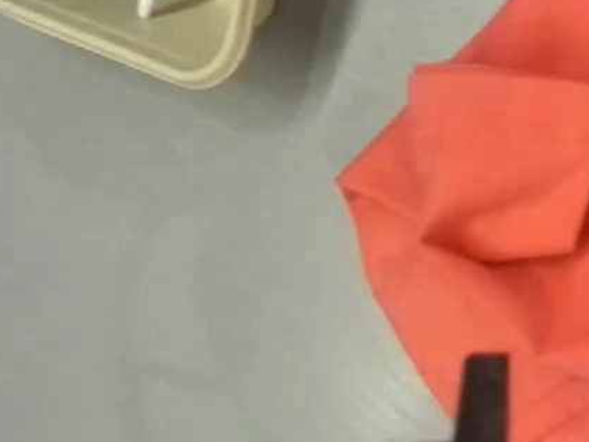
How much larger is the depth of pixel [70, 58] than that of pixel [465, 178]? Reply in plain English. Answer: The front-to-back separation from pixel [465, 178] back to pixel [70, 58] is 16.9 centimeters.
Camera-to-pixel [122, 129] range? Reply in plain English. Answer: The camera sees pixel [122, 129] at a depth of 51.1 centimeters.
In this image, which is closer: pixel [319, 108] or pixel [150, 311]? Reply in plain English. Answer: Of pixel [319, 108] and pixel [150, 311], the lower depth value goes to pixel [319, 108].
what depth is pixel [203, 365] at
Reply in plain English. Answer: The camera sees pixel [203, 365] at a depth of 50.6 centimeters.
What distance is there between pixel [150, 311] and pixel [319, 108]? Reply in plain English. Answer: The estimated distance from pixel [319, 108] to pixel [150, 311] is 14.7 centimeters.
